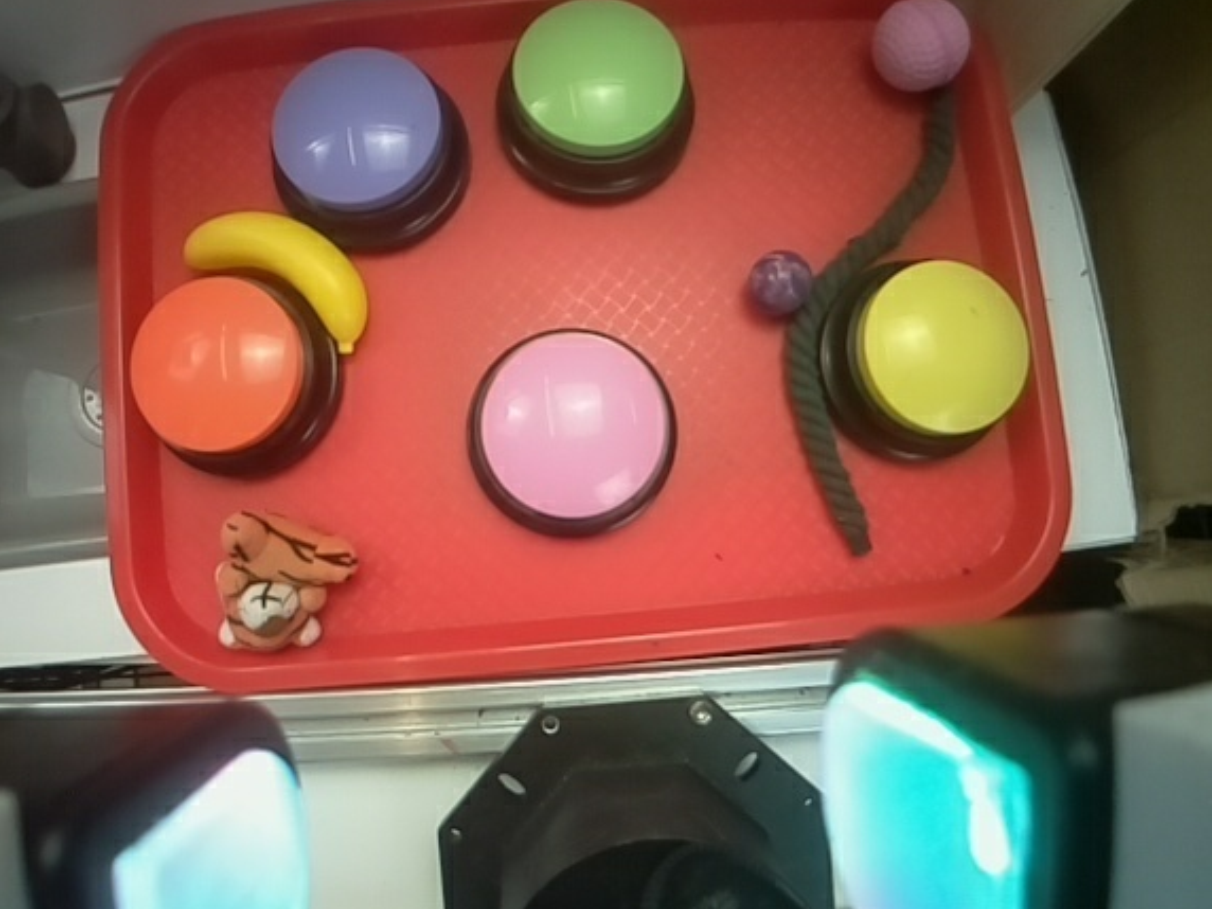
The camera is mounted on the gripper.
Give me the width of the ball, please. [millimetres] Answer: Approx. 27 millimetres.
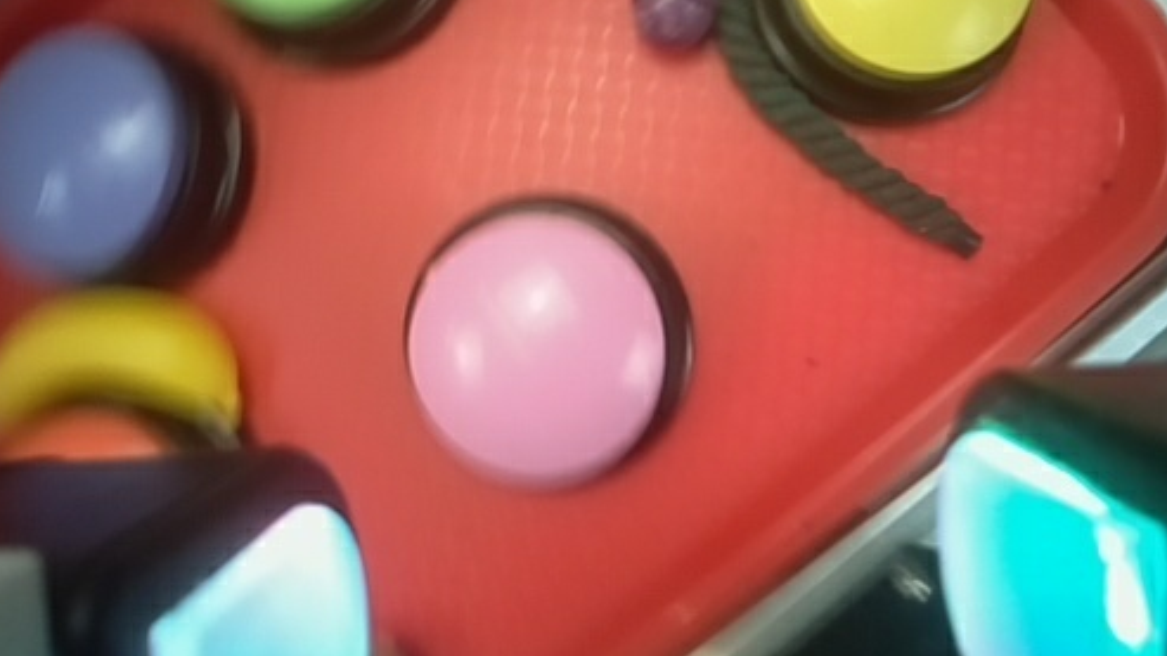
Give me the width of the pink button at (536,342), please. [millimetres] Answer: Approx. 72 millimetres.
